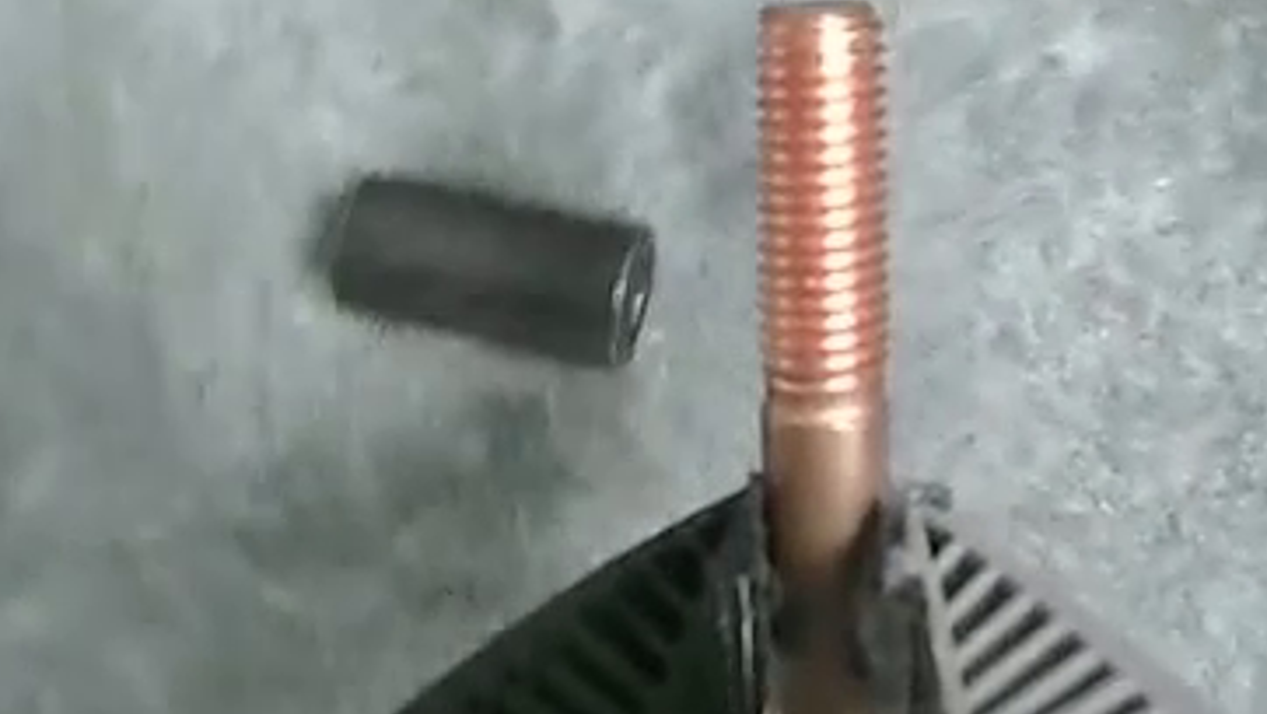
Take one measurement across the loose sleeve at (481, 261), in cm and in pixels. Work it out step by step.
Physical size ≈ 1.8 cm
Edge pixels: (463, 338), (498, 191)
Size in pixels = √((498 - 463)² + (338 - 191)²) = 151 px
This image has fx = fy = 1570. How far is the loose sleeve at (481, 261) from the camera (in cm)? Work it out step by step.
Distance from the camera = focal length · physical size / size in pixels = 1570 · 1.8 / 151 = 18.7 cm
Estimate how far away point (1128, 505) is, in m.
0.193
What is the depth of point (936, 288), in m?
0.188
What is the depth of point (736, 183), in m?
0.187
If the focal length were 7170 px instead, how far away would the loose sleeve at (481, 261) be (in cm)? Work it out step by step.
Distance from the camera = focal length · physical size / size in pixels = 7170 · 1.8 / 151 = 85.5 cm
